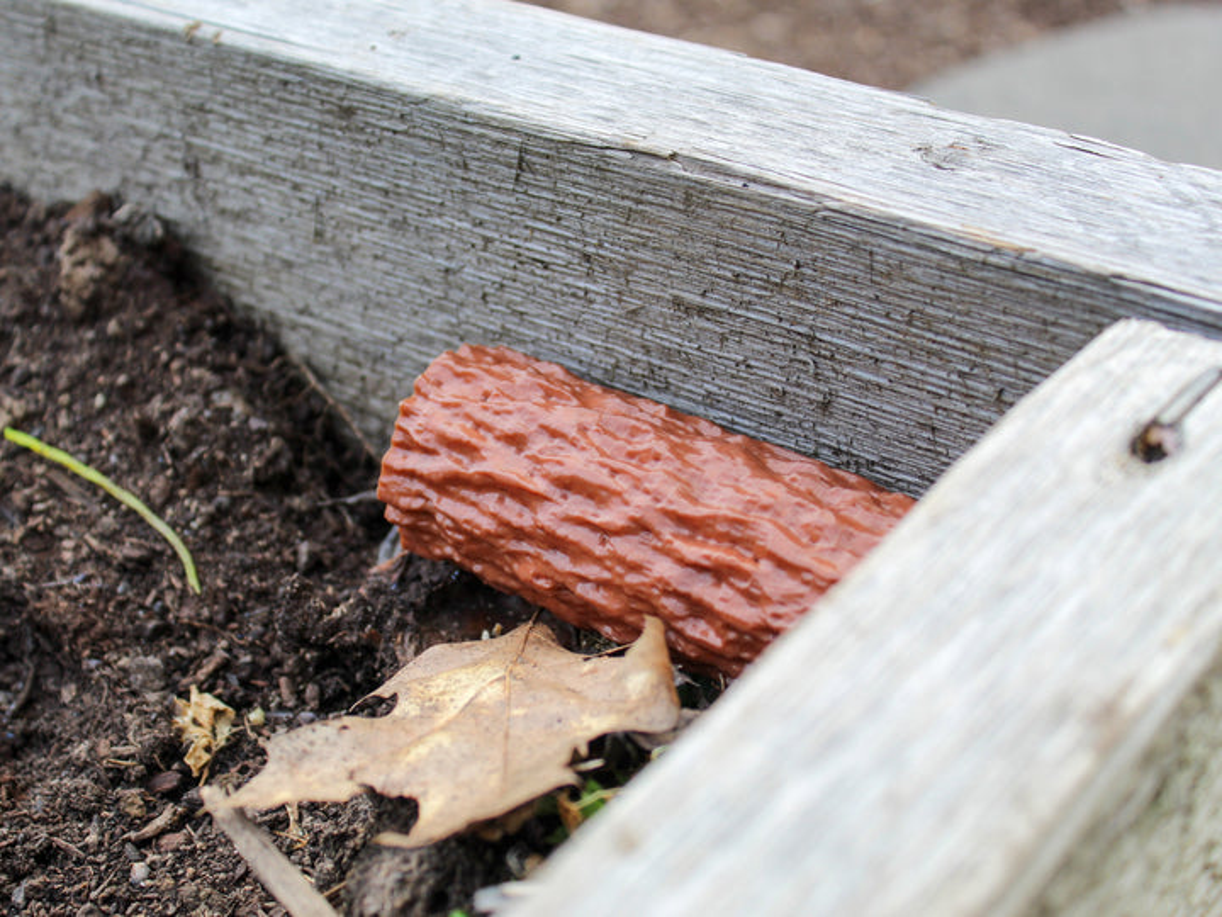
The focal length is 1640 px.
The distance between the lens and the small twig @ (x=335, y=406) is 15 in.
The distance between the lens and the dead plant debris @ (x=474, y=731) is 10 in.
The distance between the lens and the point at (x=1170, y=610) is 9 in.
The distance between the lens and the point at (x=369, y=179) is 13 in.
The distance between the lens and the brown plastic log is 11 in.
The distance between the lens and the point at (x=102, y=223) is 14 in.
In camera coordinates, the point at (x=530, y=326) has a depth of 13 in.
